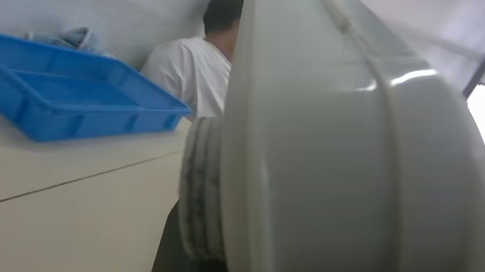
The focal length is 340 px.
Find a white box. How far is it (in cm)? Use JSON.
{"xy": [342, 166], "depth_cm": 5.2}
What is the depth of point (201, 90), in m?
1.05
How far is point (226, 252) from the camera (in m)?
0.05
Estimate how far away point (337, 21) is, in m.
0.08
